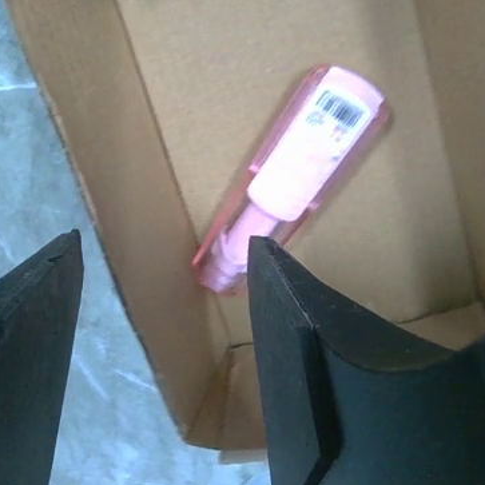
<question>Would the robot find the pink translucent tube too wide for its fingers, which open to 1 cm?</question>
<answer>yes</answer>
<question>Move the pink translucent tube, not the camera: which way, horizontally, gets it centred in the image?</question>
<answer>left</answer>
